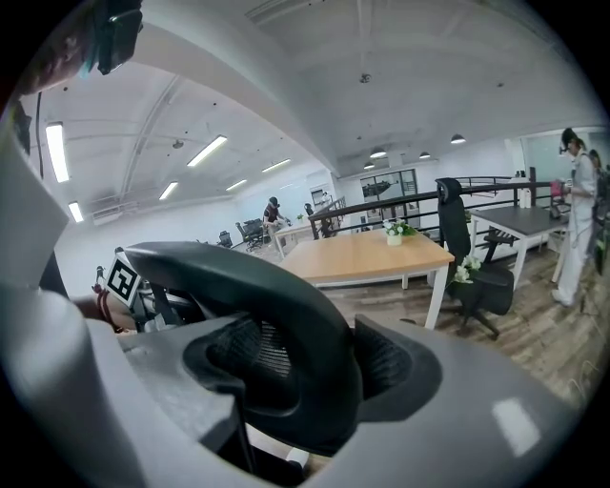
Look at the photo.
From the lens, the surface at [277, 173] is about 579 cm away.
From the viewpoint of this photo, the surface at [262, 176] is 591 cm away.
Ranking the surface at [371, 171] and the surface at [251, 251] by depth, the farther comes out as the surface at [371, 171].
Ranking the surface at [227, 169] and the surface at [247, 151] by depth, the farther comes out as the surface at [227, 169].
